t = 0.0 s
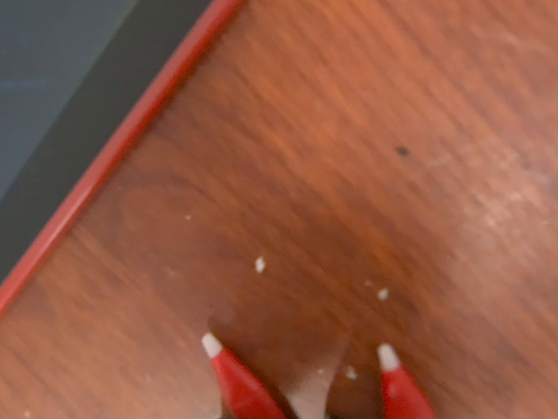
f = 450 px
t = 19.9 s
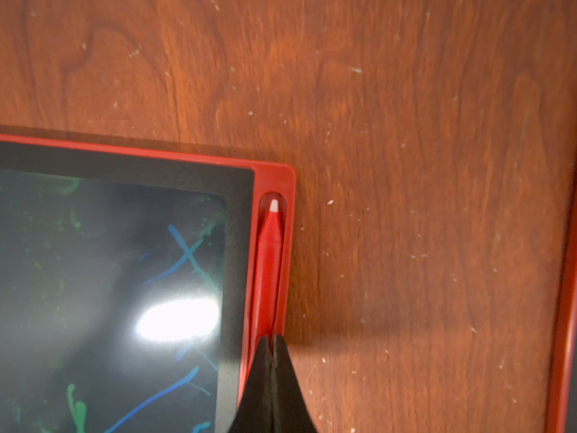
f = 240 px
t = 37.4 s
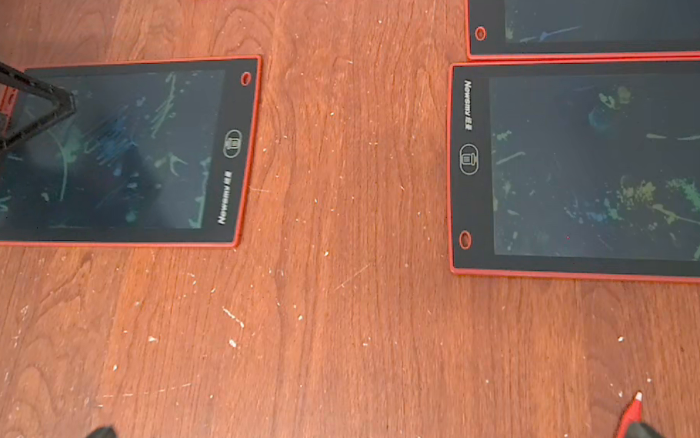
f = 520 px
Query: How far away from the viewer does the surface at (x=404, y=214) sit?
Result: 0.344 m
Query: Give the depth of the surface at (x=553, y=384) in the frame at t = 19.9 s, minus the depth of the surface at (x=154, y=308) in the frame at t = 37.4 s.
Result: -0.247 m
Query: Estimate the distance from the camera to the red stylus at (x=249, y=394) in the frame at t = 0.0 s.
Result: 0.087 m
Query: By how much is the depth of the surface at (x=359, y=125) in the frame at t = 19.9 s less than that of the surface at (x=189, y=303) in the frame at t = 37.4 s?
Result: 0.266 m
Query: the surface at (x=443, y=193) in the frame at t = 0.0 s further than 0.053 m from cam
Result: yes
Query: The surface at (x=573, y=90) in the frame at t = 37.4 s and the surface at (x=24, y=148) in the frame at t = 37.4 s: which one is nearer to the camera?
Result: the surface at (x=573, y=90) in the frame at t = 37.4 s
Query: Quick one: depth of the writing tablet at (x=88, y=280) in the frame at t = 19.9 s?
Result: 0.090 m
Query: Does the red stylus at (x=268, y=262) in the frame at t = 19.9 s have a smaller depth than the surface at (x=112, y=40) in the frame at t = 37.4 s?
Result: yes
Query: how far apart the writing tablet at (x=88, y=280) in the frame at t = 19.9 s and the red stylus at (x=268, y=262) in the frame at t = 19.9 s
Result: 0.071 m
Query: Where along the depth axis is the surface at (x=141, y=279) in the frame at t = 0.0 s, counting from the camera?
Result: 0.088 m
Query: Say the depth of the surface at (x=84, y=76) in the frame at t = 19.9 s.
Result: 0.078 m
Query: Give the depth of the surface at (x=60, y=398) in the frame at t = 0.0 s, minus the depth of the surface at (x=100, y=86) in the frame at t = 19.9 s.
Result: 0.020 m
